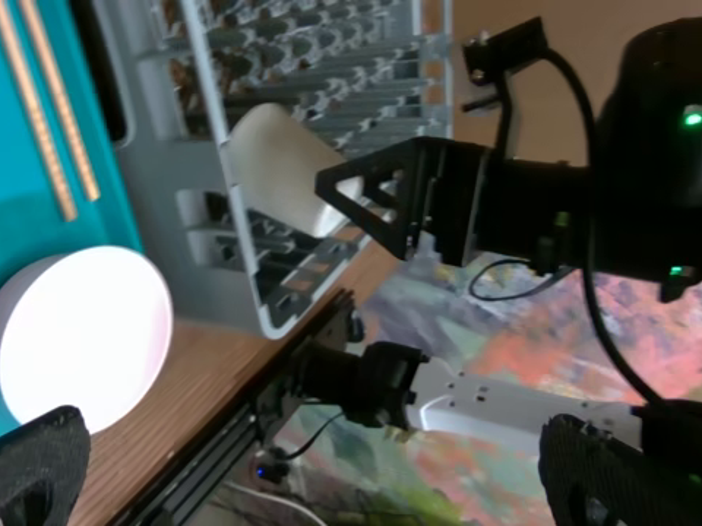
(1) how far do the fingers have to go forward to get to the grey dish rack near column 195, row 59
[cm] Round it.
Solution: 22 centimetres or so.
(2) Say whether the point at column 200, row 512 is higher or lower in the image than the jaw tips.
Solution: The point at column 200, row 512 is lower in the image.
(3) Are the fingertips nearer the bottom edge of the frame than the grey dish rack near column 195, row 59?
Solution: Yes.
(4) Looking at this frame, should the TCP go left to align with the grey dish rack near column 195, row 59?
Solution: Yes.
